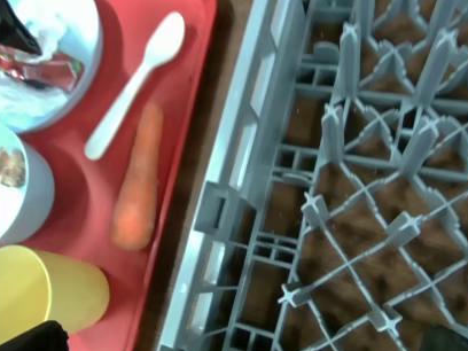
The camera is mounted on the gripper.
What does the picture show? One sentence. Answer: A red tray holding a white spoon, a carrot, a yellow cup and other dishes sits beside a grey rack with upright prongs.
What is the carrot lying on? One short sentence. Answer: The carrot is lying on the red tray.
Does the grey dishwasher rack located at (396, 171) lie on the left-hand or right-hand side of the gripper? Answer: right
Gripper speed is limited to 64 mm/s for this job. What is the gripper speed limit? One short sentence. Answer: The gripper speed limit is 64 mm/s.
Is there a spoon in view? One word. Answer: Yes
